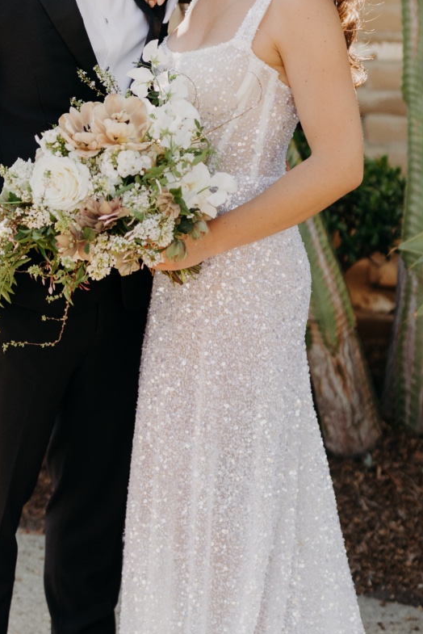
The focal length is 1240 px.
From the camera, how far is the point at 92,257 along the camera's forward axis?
96.3 inches

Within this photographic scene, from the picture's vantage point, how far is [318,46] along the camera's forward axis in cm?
266

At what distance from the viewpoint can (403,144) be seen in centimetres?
605

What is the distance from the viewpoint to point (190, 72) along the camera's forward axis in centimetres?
276

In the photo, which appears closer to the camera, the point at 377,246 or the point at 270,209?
the point at 270,209

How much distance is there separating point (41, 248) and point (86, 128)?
0.26 m

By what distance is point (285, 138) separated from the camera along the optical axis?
286cm

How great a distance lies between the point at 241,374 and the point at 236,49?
74cm

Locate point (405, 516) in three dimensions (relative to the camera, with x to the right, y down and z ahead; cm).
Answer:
(70, 72, 450)

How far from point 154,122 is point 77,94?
0.48 m

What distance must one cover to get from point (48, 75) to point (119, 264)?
1.98ft

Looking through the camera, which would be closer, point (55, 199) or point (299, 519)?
point (55, 199)

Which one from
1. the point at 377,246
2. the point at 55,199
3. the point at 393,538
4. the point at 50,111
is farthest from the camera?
the point at 377,246

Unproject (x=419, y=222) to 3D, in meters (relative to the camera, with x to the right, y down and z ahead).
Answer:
(0.80, -0.37, 4.78)

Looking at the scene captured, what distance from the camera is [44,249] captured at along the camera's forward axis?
255 cm

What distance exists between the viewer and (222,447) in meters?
2.89

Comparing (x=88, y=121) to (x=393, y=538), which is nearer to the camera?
(x=88, y=121)

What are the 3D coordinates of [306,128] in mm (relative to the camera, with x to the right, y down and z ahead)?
(206, -411, 2683)

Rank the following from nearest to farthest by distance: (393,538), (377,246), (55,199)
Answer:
(55,199), (393,538), (377,246)

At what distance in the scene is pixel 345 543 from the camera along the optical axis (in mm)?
4422

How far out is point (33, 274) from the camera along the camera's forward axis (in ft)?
8.54

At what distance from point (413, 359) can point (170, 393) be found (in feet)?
7.21

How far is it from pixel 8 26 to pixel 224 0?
500mm
